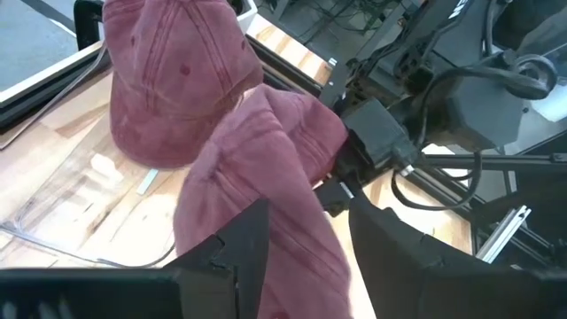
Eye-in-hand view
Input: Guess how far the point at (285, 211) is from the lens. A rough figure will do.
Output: 11 centimeters
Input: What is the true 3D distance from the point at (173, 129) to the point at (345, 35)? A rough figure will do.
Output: 225 centimeters
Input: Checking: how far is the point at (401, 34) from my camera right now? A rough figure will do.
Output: 44 centimeters
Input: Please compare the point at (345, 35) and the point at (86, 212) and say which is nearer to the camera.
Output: the point at (86, 212)
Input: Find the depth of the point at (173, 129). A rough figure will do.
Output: 34 centimeters
